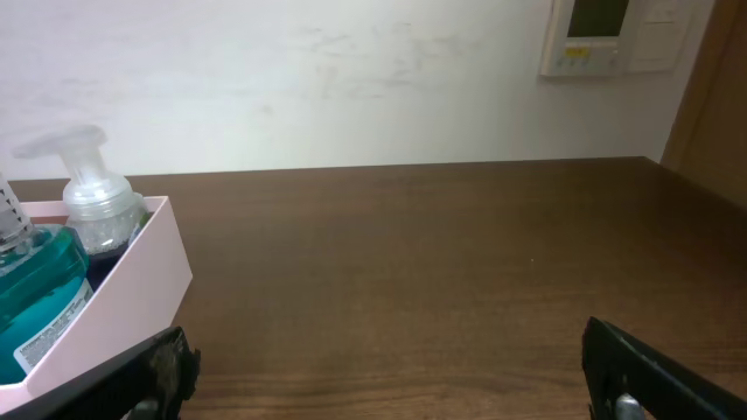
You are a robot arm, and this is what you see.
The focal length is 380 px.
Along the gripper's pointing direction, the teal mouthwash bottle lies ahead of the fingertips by 3.4 inches.
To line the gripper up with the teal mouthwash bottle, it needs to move 6.6 inches to the left.
